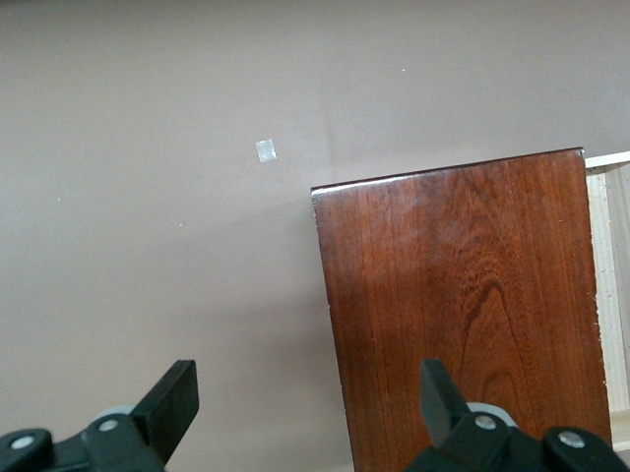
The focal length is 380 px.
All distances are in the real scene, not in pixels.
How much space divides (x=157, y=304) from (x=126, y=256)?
0.278 feet

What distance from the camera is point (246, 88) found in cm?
54.5

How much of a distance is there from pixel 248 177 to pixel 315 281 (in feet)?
0.596

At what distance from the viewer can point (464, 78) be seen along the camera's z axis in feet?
1.789

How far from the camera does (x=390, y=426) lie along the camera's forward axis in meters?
0.369

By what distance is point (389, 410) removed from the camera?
0.368m

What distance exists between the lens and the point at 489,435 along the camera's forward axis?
99mm

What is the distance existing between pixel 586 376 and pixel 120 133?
2.114 ft

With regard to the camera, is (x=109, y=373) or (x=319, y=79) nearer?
(x=319, y=79)

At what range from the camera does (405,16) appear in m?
0.538

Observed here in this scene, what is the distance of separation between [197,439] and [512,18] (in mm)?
781

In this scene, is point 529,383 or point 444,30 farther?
point 444,30

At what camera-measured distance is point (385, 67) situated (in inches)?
21.40

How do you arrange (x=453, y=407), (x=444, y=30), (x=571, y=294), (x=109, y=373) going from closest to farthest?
(x=453, y=407) → (x=571, y=294) → (x=444, y=30) → (x=109, y=373)

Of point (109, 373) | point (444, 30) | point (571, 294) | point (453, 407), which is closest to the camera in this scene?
point (453, 407)

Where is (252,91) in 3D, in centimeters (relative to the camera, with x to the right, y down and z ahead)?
(-9.4, -21.3, 54.6)

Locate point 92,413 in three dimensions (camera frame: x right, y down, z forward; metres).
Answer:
(-0.350, 0.268, 0.585)

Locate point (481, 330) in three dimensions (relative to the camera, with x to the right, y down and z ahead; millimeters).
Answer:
(156, 87, 362)

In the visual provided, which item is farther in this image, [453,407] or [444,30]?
[444,30]

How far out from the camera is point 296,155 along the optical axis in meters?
0.553

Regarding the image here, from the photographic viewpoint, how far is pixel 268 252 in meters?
0.564

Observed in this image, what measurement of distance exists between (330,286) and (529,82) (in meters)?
0.442

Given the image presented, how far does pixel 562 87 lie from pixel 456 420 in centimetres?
60.2
